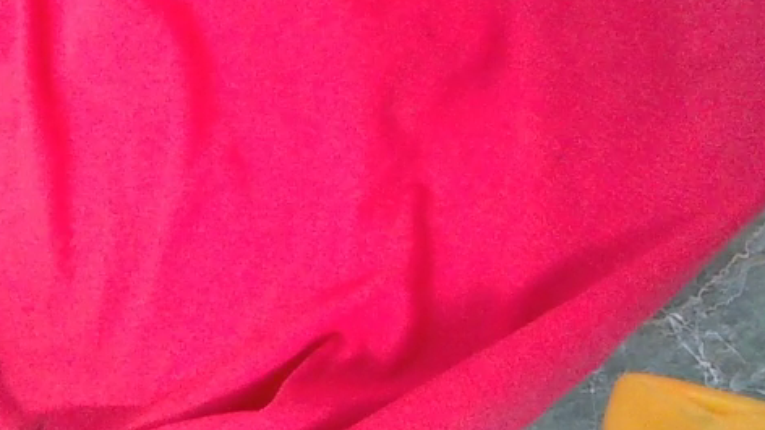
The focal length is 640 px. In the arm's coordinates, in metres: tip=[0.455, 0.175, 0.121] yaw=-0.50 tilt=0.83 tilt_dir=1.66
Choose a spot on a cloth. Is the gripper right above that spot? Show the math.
Cloth: at (303, 117)
Going straight down, the gripper lands at: (474, 357)
Offset right in the picture: about -0.054 m
Offset up in the picture: about 0.076 m
Picture right, in the arm's axes = (cos(yaw), sin(yaw)) = (cos(-0.50), sin(-0.50)) = (0.878, -0.479)
Picture up, in the arm's axes = (-sin(yaw), cos(yaw)) = (0.479, 0.878)
Move = offset right * picture right + offset up * picture up = -0.054 * (0.878, -0.479) + 0.076 * (0.479, 0.878) = (-0.011, 0.093) m
Target = tip + move = (0.455, 0.175) + (-0.011, 0.093) = (0.444, 0.268) m
Length of the move = sqrt((-0.011)^2 + 0.093^2) = 0.094 m
Lined up (within 0.02 m)? 0.094 >= 0.02, so no
